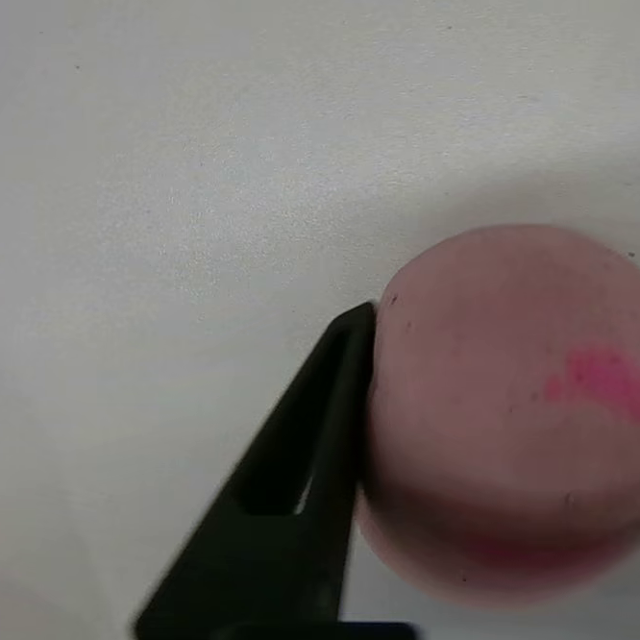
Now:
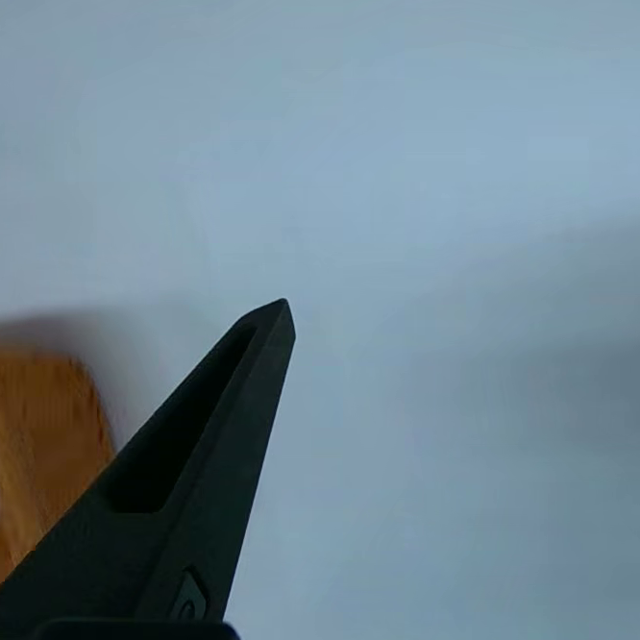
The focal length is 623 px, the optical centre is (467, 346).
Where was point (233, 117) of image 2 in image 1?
[91, 93]
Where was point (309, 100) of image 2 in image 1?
[298, 53]
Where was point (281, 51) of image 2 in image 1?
out of view
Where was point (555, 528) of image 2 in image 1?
out of view
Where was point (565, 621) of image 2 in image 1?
out of view
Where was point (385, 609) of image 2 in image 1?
out of view
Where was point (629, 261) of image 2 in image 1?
out of view
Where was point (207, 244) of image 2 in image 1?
[26, 400]
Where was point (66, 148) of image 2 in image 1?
out of view
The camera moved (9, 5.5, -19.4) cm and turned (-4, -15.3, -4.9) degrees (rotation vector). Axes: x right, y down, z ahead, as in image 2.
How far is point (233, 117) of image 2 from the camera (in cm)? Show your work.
Match in image 1: (91, 93)
Lens distortion: small
With the camera's turn undone = (91, 93) rotated by (4, 15.3, 4.9) degrees = (305, 49)
Shift in x = 305 - 233 = 72 px
Pixels from centre = 305 - 467 = -162 px
Depth = (focal length × move right - pixels from centre × move ahead) / shift = (623 × 9 - (-162) × (-19.4)) / 72 = (5607 - 3142.8) / 72 = 2464.2 / 72 = 34.2 cm
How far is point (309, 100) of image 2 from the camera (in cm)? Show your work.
Match in image 1: (298, 53)
Lens distortion: small
With the camera's turn undone = (298, 53) rotated by (4, 15.3, 4.9) degrees = (493, 1)
Shift in x = 493 - 309 = 184 px
Pixels from centre = 493 - 467 = 26 px
Depth = (focal length × move right - pixels from centre × move ahead) / shift = (623 × 9 - 26 × (-19.4)) / 184 = (5607 - (-504.4)) / 184 = 6111.4 / 184 = 33.2 cm
